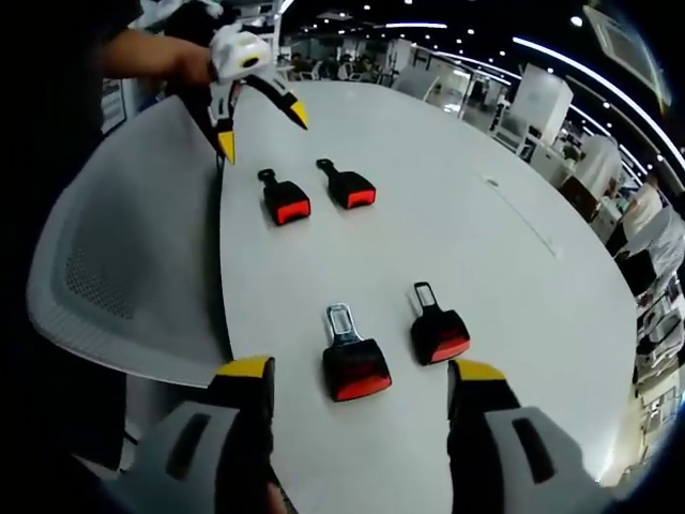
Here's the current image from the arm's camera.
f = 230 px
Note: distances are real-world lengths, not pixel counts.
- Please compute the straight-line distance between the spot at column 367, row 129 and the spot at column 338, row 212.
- Looks like 15.9 inches.
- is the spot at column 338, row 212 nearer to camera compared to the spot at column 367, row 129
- Yep
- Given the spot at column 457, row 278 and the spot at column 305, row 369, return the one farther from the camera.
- The spot at column 457, row 278 is further.
